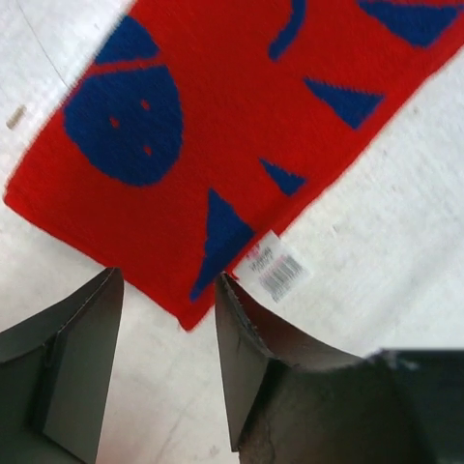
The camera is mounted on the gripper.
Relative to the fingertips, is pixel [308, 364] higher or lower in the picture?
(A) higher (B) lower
B
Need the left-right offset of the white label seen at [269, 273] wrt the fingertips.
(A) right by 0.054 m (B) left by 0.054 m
A
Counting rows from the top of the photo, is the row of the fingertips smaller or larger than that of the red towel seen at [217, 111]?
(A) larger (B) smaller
A
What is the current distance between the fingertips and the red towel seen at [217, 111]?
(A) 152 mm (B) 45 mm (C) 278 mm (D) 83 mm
D
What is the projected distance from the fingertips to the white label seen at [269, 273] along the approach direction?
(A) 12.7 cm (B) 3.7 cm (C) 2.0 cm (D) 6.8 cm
B
